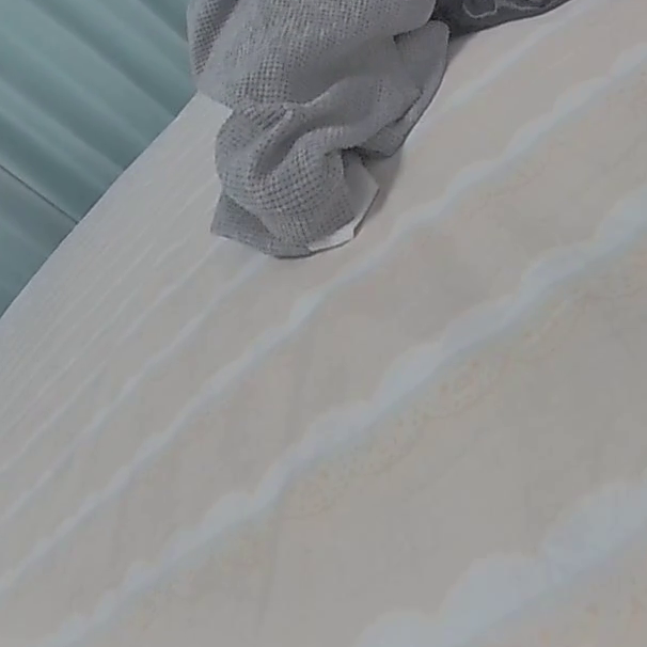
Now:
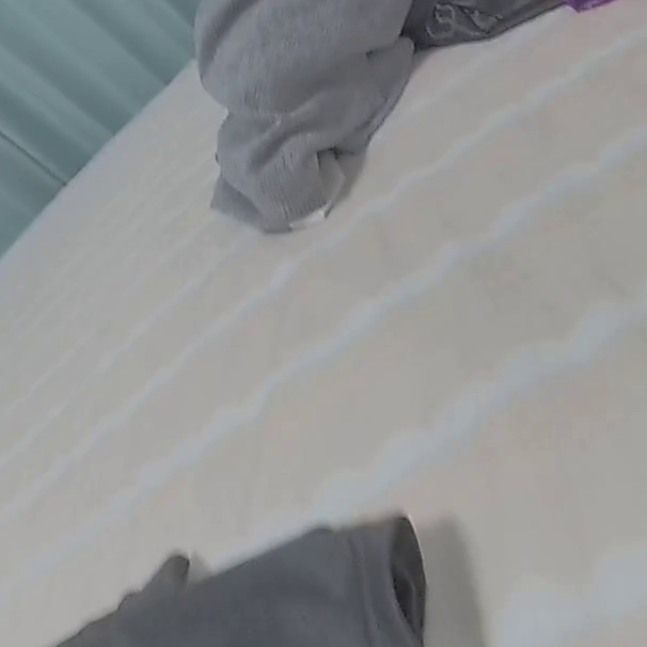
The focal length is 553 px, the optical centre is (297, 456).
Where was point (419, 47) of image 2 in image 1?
[455, 31]
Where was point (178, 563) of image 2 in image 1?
out of view
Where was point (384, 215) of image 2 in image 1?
[436, 225]
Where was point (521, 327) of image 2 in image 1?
out of view
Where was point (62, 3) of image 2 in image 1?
[69, 37]
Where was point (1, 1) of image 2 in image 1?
[7, 37]
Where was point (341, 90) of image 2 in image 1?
[366, 78]
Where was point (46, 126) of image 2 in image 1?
[56, 165]
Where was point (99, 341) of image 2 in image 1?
[92, 394]
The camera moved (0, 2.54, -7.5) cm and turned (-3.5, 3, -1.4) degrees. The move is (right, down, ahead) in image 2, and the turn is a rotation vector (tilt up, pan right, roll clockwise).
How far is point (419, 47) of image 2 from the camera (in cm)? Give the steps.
Match in image 1: (455, 31)
Lens distortion: too large to triangulate
Estimated depth ≈ 34.7 cm
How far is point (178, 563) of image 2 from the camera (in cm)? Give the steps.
Match in image 1: out of view, so can't triangulate
Estimated depth ≈ 23.7 cm
